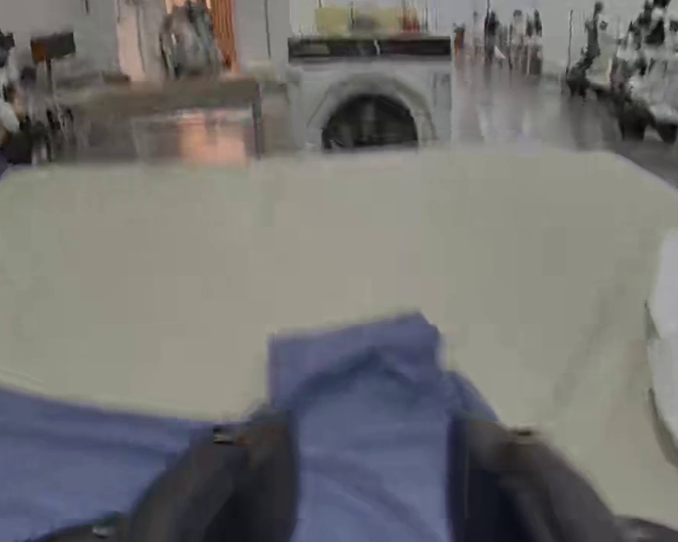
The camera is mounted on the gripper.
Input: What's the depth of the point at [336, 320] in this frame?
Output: 18.0 in
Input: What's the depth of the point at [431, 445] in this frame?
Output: 12.2 in
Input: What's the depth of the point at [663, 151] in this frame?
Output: 121.0 in
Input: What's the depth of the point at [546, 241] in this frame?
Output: 22.3 in
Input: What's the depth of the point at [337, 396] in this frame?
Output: 13.9 in
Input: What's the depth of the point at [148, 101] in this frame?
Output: 50.9 in
